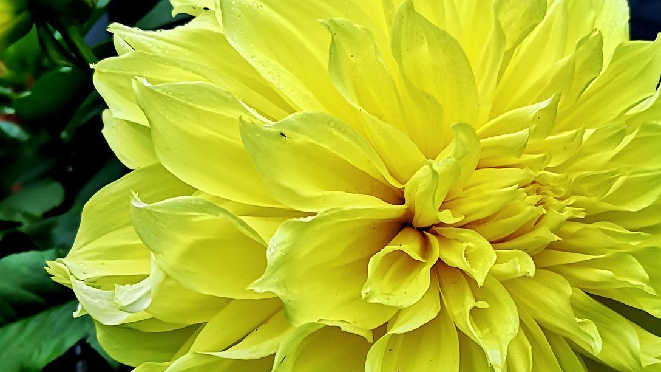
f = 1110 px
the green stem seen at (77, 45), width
Edge to edge, the green stem seen at (77, 45) spans 0.3 in.
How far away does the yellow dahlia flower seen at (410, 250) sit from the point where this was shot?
The yellow dahlia flower seen at (410, 250) lies at roughly 14.7 in from the camera.
